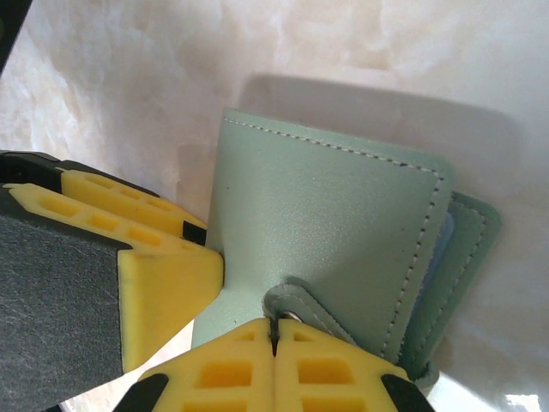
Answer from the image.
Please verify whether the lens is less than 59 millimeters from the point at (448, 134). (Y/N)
N
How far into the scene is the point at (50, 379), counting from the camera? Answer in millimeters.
About 86 millimeters
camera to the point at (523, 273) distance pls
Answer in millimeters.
About 74 millimeters
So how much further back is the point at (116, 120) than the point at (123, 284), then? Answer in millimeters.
About 86 millimeters
